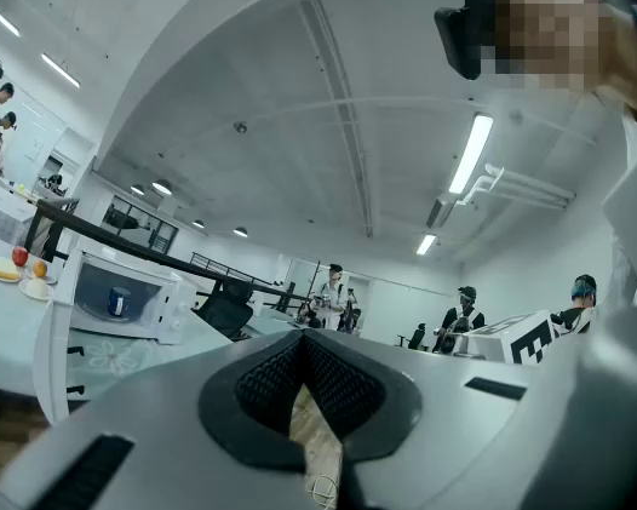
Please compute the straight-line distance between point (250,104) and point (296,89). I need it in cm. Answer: 87.9
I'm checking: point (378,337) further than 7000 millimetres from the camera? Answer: No.
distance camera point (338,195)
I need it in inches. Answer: 166.1
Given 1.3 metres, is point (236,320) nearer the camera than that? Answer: Yes.
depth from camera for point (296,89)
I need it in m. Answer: 1.922
